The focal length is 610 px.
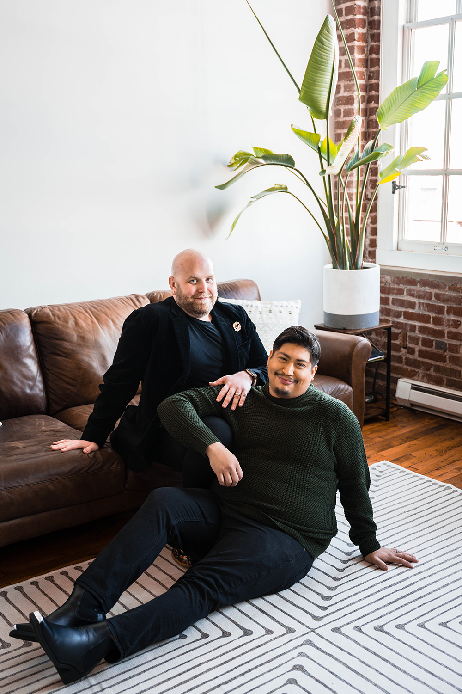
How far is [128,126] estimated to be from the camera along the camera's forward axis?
3.21 metres

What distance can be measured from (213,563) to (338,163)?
2284 mm

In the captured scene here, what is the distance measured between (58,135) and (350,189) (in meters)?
1.95

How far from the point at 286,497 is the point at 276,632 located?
1.29 feet

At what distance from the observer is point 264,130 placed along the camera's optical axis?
376 cm

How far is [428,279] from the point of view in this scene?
3.77m

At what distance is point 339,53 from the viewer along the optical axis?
12.9 ft

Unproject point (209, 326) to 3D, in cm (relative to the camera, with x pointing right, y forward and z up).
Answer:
(-9, 237, 8)

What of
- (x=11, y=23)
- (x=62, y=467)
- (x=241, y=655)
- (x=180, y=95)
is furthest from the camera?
(x=180, y=95)

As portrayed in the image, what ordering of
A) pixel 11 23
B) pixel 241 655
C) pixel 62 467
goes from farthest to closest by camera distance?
1. pixel 11 23
2. pixel 62 467
3. pixel 241 655

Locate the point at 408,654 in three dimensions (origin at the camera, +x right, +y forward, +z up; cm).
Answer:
(50, 171, -87)

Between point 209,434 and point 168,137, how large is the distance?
2.01 meters

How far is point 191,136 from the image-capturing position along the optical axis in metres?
3.44

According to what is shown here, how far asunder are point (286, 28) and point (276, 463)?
116 inches

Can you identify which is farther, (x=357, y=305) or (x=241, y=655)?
(x=357, y=305)

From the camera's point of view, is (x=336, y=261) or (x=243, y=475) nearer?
(x=243, y=475)

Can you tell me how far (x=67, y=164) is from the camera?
3047 mm

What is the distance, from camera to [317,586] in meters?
2.04

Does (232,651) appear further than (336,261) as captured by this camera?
No

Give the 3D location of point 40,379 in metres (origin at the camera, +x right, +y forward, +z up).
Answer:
(-0.88, 2.81, -0.15)

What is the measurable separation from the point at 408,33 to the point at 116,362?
294 centimetres

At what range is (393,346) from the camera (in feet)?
13.3

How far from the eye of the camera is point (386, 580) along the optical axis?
207 cm
